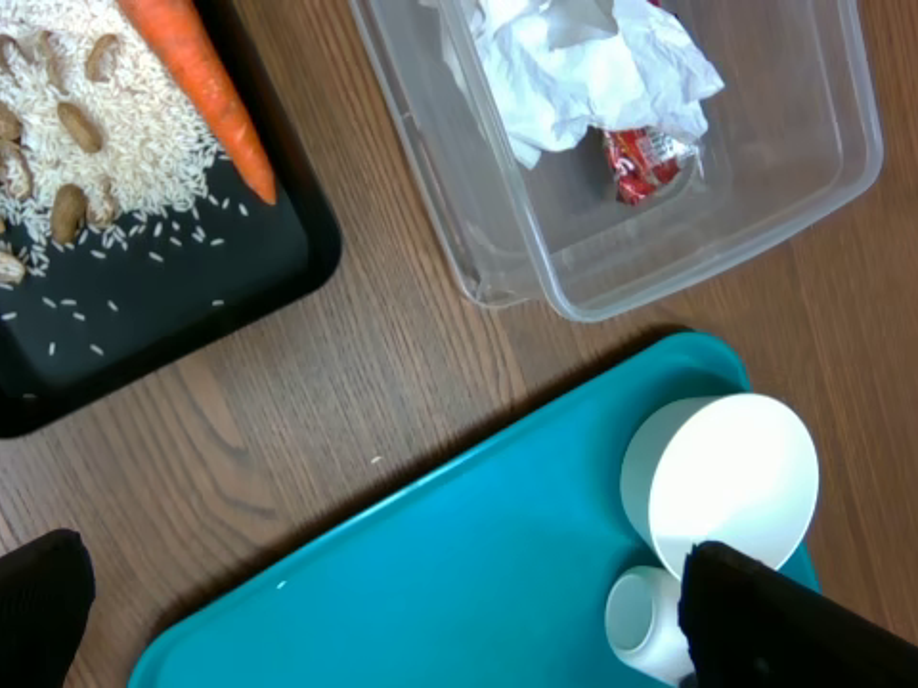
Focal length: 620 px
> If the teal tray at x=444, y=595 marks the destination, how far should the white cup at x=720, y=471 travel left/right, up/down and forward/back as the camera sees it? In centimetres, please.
17.6 centimetres to the left, 7.1 centimetres down, 1.7 centimetres back
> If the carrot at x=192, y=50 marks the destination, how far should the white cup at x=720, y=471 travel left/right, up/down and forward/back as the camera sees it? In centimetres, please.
29.8 centimetres to the left, 21.1 centimetres up, 11.5 centimetres back
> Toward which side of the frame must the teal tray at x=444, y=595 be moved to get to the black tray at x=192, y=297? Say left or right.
left
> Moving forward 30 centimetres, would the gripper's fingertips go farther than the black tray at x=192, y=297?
yes
